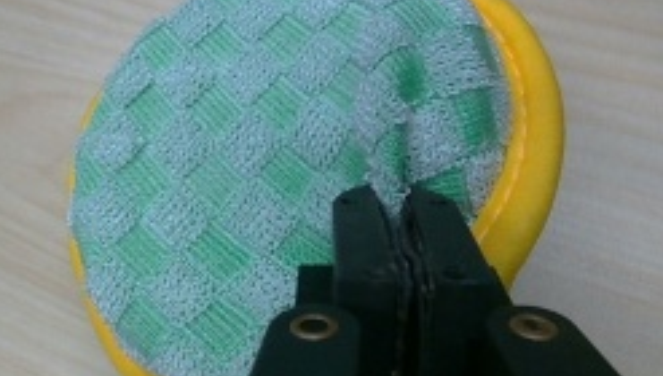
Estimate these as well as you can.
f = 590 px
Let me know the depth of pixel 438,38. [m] 0.120 m
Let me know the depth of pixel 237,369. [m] 0.104 m
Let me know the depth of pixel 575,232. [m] 0.156 m
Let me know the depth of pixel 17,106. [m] 0.196 m
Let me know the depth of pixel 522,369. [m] 0.062 m
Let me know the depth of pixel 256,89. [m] 0.124 m
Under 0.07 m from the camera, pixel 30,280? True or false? False
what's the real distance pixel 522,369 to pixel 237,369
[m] 0.057 m
